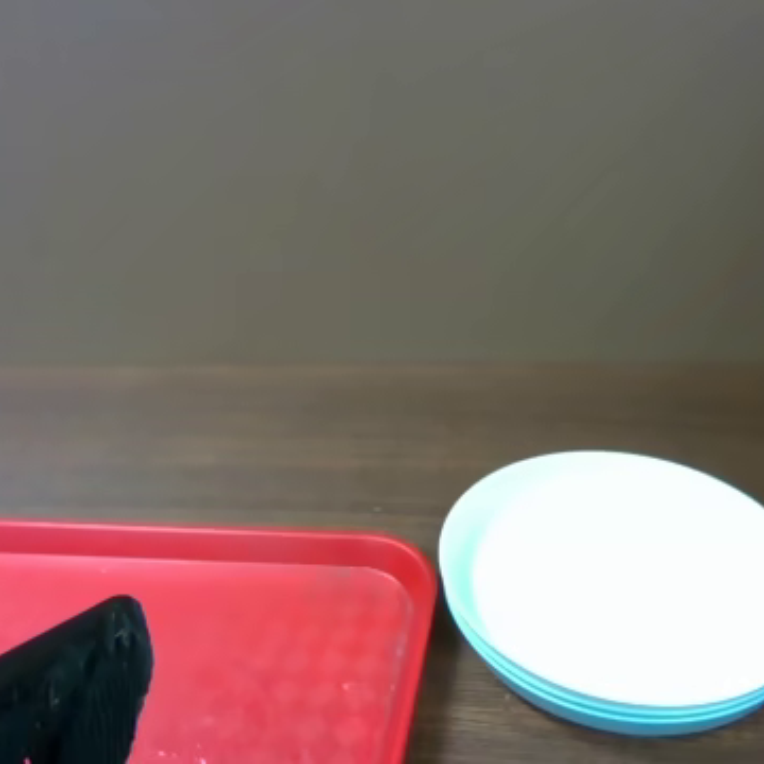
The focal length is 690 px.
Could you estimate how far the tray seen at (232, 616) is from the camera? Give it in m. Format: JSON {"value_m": 0.351}
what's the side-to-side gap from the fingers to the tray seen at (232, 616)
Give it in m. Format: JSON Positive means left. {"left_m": 0.128}
